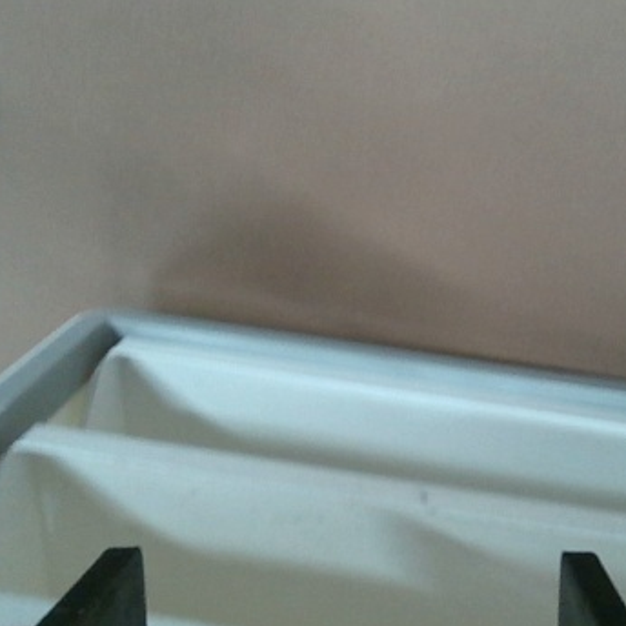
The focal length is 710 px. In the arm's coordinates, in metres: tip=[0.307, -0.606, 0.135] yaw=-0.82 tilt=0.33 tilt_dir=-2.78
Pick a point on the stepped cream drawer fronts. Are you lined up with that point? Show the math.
Stepped cream drawer fronts: pixel (410, 517)
Going straight down, the gripper lands at: (411, 354)
Gap right in the picture ≈ 0.008 m
Gap up in the picture ≈ -0.018 m
Picture right, in the arm's axes = (cos(yaw), sin(yaw)) = (cos(-0.82), sin(-0.82)) = (0.682, -0.731)
Picture up, in the arm's axes = (-sin(yaw), cos(yaw)) = (0.731, 0.682)
Move = gap right · picture right + gap up · picture up = 0.008 · (0.682, -0.731) + (-0.018) · (0.731, 0.682) = (-0.008, -0.018) m
Target = tip + move = (0.307, -0.606) + (-0.008, -0.018) = (0.299, -0.624) m
Length of the move = √((-0.008)² + (-0.018)²) = 0.01970 m
Lined up (within 0.02 m)? 0.01970 < 0.02, so yes
